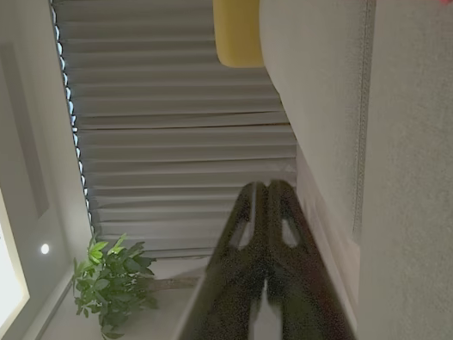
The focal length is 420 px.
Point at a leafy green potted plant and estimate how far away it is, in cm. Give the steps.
Position in the image: (113, 282)
Edge pixels: (73, 291), (153, 285)
Size in pixels = √((153 - 73)² + (291 - 285)²) = 80 px
True size ≈ 61.8 cm
Distance = focal length · true size / size in pixels = 420 · 61.8 / 80 = 324.4 cm
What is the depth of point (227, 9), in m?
2.634
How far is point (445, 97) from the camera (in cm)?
22.7
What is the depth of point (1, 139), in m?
3.117
